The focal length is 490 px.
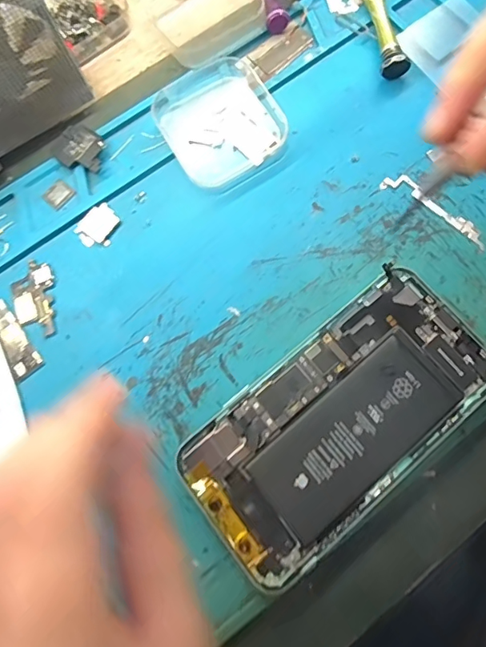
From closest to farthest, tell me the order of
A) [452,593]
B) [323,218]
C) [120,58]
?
[323,218] < [120,58] < [452,593]

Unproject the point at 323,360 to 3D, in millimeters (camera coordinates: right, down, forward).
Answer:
(39, 17, 239)

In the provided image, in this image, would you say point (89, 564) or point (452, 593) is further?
point (452, 593)

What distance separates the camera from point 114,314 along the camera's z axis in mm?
258

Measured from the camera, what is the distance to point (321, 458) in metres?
0.23

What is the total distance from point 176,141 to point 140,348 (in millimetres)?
117

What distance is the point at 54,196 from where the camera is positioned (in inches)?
10.63

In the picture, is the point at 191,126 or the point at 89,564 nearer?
the point at 89,564

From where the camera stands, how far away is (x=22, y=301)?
0.855 ft

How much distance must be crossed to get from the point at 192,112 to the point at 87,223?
8.7 cm

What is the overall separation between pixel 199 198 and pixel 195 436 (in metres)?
0.12

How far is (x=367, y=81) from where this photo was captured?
0.889 feet

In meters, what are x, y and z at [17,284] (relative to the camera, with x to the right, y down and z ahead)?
(-0.119, -0.022, 0.263)

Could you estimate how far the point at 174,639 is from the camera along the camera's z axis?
0.14 m

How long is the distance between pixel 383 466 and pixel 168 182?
0.595ft

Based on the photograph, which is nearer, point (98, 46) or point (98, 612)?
point (98, 612)

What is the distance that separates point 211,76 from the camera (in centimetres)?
27.4

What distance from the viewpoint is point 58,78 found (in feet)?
0.86

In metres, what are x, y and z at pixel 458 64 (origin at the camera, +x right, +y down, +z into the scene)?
(0.066, -0.079, 0.139)

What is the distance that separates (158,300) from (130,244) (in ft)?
0.12

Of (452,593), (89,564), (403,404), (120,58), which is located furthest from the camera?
(452,593)

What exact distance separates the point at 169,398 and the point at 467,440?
5.61 inches

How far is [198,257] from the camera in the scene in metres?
0.26
